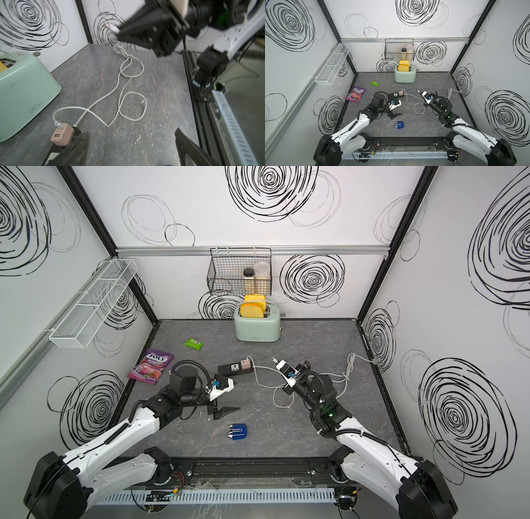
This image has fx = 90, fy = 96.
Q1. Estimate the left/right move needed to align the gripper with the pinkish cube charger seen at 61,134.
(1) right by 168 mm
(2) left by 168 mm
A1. (2) left by 168 mm

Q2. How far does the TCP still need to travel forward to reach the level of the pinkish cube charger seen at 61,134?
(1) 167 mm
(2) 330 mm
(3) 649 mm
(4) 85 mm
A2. (4) 85 mm

